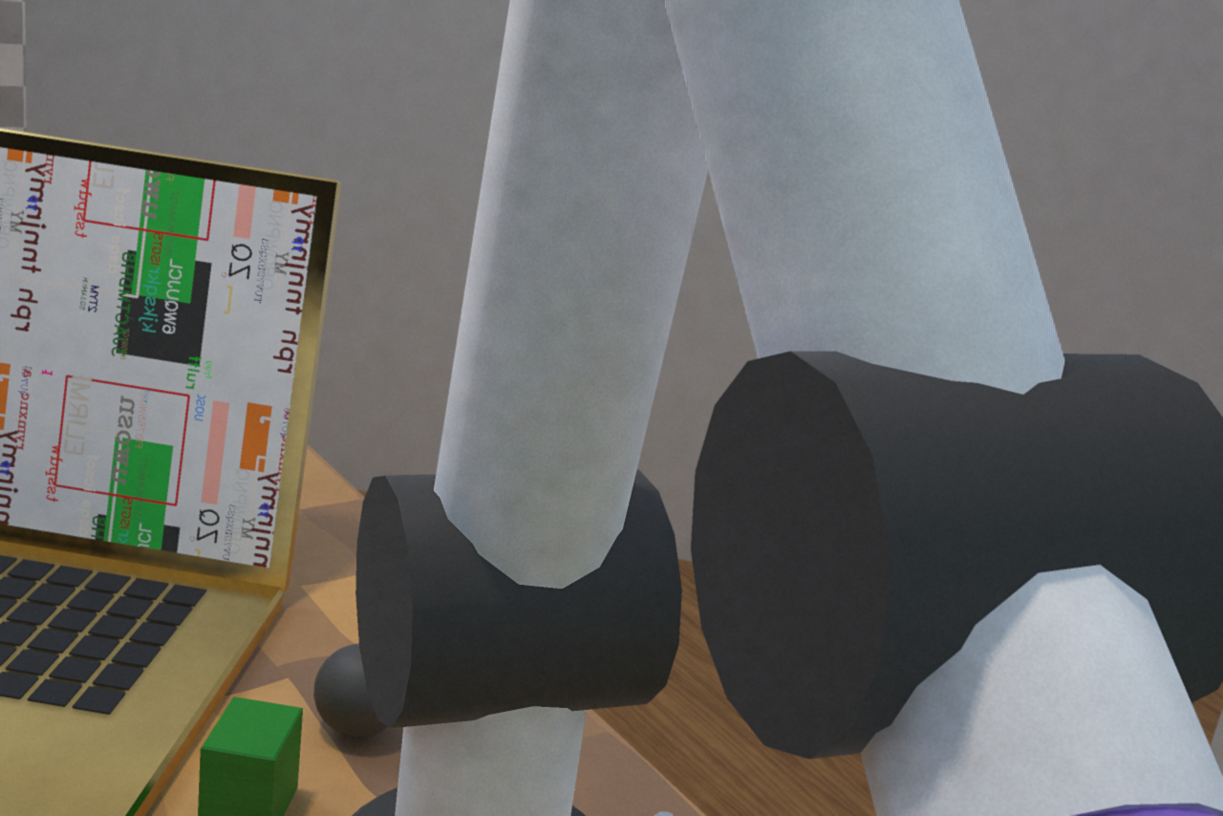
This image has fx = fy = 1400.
the block at x=250, y=760 z distance from camera:
20.5 in
the spot at x=1172, y=455 depth from viewpoint:
10.5 in
the spot at x=658, y=638 observed depth:
17.1 in
depth of the spot at x=80, y=296:
27.0 in
